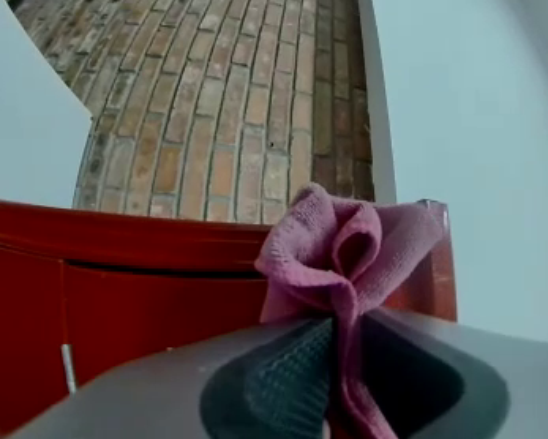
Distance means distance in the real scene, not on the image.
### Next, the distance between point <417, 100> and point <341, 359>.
My estimate is 61.3 cm.

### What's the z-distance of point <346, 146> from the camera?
Estimated at 59.2 cm.

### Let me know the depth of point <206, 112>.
Close to 56.0 cm.

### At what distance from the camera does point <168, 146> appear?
About 53.8 cm from the camera.

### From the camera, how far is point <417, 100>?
It's 47.7 cm away.

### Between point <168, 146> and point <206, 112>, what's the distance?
I get 11.9 cm.

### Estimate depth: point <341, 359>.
Around 10.0 cm.

